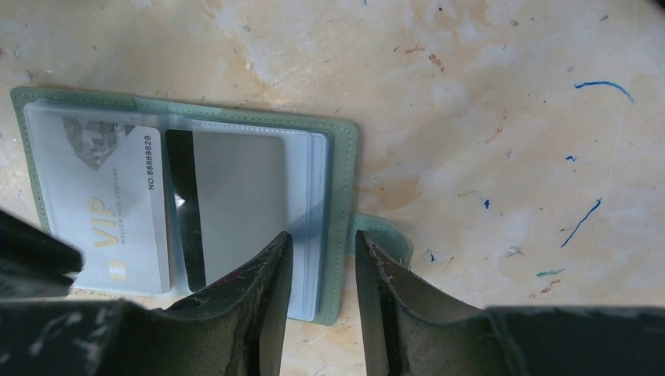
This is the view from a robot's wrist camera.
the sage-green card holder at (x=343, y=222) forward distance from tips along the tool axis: 0.3 inches.
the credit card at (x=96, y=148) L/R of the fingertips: Left.
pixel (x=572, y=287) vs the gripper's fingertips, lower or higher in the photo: Lower.
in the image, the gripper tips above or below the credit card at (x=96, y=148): Below.
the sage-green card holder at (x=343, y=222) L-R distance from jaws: Right: 0.3 inches.
